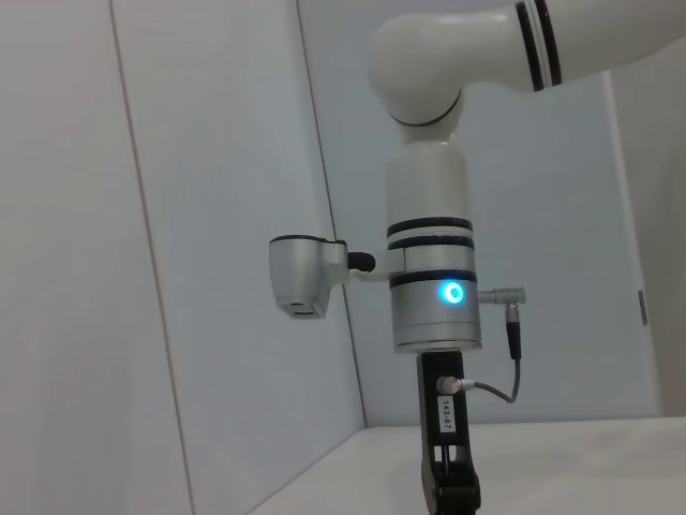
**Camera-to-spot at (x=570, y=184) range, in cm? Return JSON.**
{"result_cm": 79.0}

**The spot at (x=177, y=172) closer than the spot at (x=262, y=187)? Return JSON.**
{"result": true}

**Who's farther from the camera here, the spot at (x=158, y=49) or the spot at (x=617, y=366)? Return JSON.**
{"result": "spot at (x=617, y=366)"}

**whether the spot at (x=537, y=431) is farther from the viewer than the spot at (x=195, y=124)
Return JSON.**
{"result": true}

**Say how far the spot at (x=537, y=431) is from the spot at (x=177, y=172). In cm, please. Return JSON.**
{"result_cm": 52.5}

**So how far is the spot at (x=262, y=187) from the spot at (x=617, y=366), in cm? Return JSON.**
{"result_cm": 47.7}

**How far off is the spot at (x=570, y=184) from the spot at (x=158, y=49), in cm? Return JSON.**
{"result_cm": 49.3}

